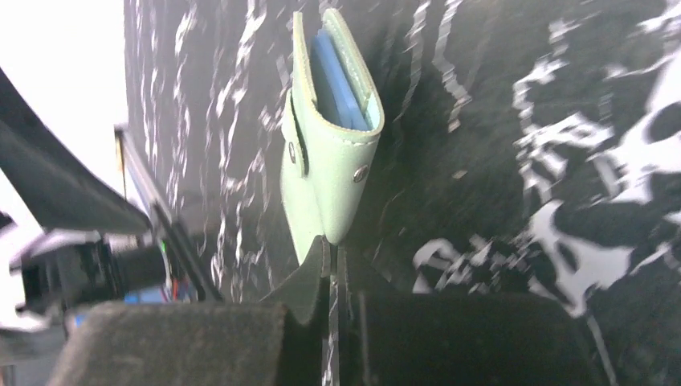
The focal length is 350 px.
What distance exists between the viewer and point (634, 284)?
94 millimetres

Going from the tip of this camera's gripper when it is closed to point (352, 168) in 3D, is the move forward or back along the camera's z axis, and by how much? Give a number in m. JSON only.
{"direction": "back", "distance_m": 0.046}

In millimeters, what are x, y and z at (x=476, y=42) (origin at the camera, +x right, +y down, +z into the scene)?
(45, -52, 116)

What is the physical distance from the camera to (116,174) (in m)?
0.681

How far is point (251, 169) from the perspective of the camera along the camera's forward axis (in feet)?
0.836

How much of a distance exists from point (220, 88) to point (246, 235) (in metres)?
0.118

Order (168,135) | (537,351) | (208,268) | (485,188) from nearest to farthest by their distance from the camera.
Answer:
(537,351) → (485,188) → (208,268) → (168,135)

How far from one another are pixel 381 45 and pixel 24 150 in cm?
18.0

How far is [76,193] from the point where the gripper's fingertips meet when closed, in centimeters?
14.3

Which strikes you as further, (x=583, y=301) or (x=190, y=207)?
(x=190, y=207)

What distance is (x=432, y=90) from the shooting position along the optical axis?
0.131 m

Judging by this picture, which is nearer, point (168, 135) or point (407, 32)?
point (407, 32)

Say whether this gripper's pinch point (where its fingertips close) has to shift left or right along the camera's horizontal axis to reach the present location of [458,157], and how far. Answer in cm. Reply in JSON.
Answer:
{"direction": "right", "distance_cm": 4.5}

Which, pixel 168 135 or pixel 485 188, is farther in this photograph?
pixel 168 135

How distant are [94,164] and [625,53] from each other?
0.770m

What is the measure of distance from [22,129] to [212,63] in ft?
0.467

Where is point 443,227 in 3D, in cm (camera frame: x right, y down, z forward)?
(4.0, 1.2, 13.7)

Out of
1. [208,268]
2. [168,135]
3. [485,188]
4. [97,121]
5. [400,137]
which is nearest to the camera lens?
[485,188]

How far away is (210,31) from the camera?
273 millimetres

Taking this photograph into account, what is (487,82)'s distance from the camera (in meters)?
0.115

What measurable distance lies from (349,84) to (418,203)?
58 millimetres

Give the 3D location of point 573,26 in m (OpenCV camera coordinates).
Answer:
(0.064, -0.047, 0.095)

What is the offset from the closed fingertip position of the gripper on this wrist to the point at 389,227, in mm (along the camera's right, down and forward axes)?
(24, -5, 10)

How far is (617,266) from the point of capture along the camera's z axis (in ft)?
0.314

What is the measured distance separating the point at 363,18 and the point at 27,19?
57.5 cm

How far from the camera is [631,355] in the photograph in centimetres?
9.6

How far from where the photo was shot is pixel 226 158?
0.941ft
